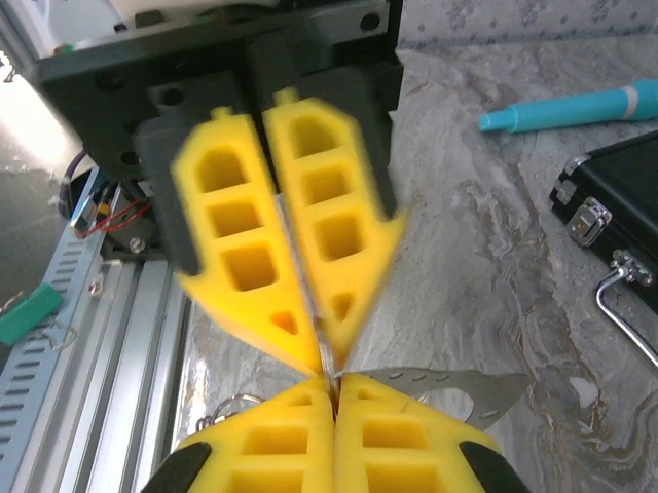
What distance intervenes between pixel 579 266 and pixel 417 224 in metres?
0.146

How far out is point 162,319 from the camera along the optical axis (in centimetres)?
33.2

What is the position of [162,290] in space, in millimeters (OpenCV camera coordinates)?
(-147, 38, 350)

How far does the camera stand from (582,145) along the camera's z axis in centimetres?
45.8

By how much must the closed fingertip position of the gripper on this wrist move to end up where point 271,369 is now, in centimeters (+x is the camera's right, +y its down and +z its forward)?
(-4.5, 5.7, 20.9)

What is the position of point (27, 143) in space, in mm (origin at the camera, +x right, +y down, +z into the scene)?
(-368, -126, 482)

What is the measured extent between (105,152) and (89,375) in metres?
0.253

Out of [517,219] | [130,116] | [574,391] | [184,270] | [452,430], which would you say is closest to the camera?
[452,430]

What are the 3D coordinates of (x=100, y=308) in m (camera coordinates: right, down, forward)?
(-0.195, 0.052, 0.338)

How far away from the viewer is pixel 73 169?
17.15 inches

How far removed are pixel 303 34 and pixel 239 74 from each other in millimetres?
20

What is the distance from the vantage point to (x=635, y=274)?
31.4 cm

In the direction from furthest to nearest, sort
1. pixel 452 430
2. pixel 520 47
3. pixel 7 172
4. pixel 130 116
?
pixel 520 47 > pixel 7 172 > pixel 130 116 > pixel 452 430

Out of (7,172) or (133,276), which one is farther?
(7,172)

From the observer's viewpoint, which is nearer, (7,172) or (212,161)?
(212,161)

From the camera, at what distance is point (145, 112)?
110 mm

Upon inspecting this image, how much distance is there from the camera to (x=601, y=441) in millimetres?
265

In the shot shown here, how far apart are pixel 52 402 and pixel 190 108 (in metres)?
0.294

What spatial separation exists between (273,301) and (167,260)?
31.3cm

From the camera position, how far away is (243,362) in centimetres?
30.6

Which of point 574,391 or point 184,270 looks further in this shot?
point 574,391

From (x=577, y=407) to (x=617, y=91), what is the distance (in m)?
0.376

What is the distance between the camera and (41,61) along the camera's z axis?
10.1cm

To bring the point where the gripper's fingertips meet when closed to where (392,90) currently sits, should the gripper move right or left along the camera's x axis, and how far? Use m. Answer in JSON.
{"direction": "right", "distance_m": 0.020}

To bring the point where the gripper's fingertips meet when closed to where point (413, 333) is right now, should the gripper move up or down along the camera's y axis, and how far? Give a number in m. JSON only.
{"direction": "down", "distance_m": 0.033}

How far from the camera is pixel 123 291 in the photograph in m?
0.349

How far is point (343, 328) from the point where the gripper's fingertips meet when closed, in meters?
0.017
